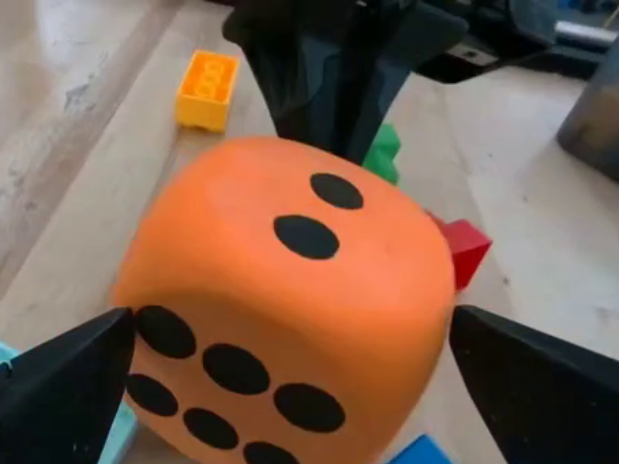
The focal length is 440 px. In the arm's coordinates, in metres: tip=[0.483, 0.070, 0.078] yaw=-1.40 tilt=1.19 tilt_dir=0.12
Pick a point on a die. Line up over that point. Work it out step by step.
Die: at (288, 314)
Going straight down, the gripper lands at: (291, 322)
Offset right in the picture ≈ -0.005 m
Offset up in the picture ≈ -0.012 m
Picture right, in the arm's axes = (cos(yaw), sin(yaw)) = (cos(-1.40), sin(-1.40)) = (0.170, -0.985)
Picture up, in the arm's axes = (-sin(yaw), cos(yaw)) = (0.985, 0.170)
Move = offset right * picture right + offset up * picture up = -0.005 * (0.170, -0.985) + (-0.012) * (0.985, 0.170) = (-0.013, 0.003) m
Goal = tip + move = (0.483, 0.070) + (-0.013, 0.003) = (0.470, 0.073) m
Length of the move = sqrt((-0.013)^2 + 0.003^2) = 0.013 m
Lined up to begin with (within 0.02 m)? 0.013 < 0.02, so yes
